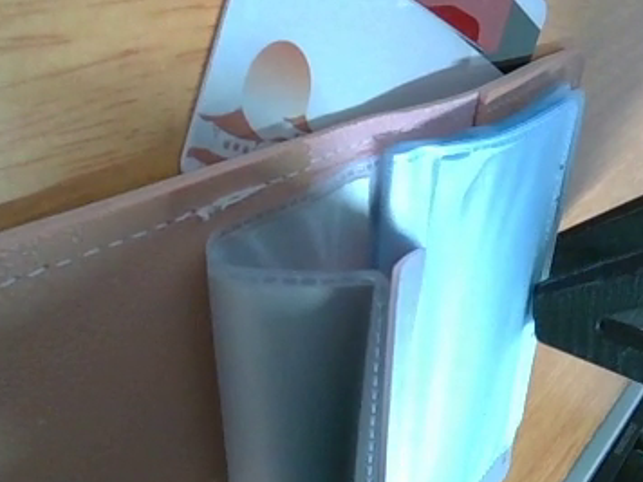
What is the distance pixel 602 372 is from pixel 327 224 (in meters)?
0.270

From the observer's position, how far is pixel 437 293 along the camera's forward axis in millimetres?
129

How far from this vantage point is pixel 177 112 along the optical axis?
82 mm

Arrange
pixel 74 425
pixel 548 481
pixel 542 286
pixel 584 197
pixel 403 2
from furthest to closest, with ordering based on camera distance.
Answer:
pixel 548 481, pixel 584 197, pixel 542 286, pixel 403 2, pixel 74 425

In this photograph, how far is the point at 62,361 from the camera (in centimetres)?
7.7

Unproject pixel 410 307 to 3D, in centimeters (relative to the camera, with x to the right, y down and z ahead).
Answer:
(1.5, 1.1, 11.9)

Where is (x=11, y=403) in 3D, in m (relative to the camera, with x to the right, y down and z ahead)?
(-0.032, 0.017, 0.074)

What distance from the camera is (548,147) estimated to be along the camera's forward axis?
148 millimetres

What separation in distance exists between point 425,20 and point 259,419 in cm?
6.7

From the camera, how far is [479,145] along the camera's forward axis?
0.123 m

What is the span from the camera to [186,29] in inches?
3.13

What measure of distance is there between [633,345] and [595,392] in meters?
0.186

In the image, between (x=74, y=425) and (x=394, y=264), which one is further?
(x=394, y=264)

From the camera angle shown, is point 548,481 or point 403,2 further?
point 548,481

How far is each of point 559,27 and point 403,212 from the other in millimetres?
75

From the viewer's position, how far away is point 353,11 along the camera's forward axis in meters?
0.100

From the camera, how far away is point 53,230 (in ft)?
0.237

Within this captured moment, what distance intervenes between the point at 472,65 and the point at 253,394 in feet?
0.248

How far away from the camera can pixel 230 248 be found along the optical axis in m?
0.090

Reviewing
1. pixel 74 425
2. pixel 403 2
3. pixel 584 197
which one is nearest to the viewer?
pixel 74 425

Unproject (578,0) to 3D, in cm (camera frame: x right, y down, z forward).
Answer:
(6.0, -5.5, 16.3)

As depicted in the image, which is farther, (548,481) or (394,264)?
(548,481)
